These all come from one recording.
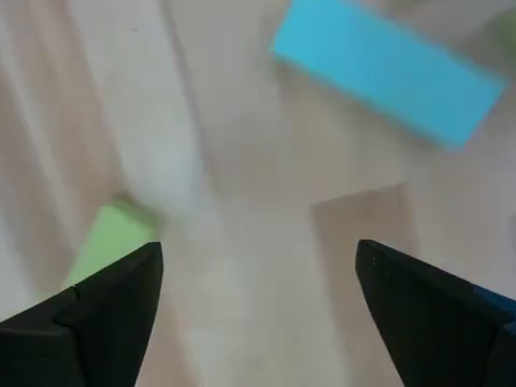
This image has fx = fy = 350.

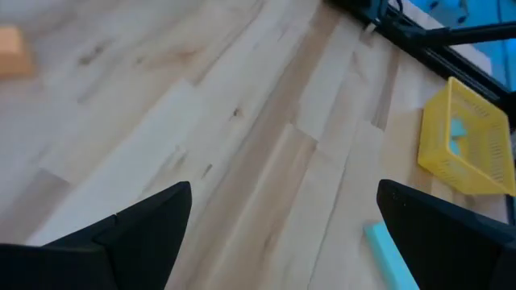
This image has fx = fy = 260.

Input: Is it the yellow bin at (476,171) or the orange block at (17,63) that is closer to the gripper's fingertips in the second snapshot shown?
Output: the orange block
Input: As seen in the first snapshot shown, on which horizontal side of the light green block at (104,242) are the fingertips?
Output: right
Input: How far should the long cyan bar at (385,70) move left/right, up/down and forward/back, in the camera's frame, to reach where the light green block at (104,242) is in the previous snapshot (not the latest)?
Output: left 12.8 cm; down 7.5 cm; forward 4.1 cm
